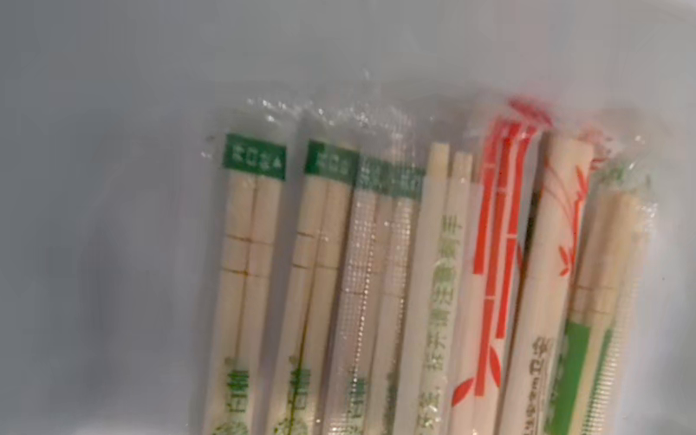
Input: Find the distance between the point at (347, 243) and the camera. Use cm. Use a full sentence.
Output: The point at (347, 243) sits 12.5 centimetres from the camera.
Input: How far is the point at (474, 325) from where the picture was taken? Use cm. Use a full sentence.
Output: The depth of the point at (474, 325) is 12.3 centimetres.
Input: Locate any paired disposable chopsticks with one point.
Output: (416, 389)
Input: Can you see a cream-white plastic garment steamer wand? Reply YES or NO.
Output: NO
